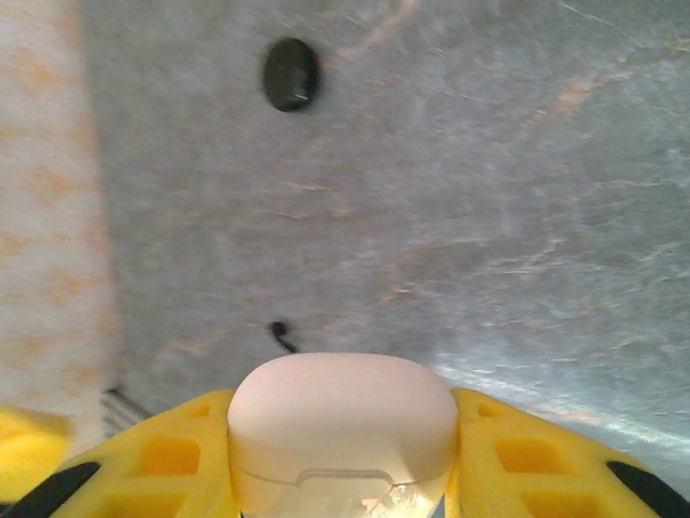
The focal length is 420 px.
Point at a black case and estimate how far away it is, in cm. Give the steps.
Location: (289, 73)
Opposite edges: (291, 38), (291, 111)
Apparent span = 111 − 38 = 73 px
Actual span ≈ 4.7 cm
Depth = focal length × actual span / apparent span = 420 × 4.7 / 73 = 27.0 cm
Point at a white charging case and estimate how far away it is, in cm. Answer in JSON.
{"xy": [343, 414], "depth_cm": 7.1}
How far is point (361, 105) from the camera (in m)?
0.28
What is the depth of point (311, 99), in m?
0.30
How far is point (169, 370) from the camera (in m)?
0.51
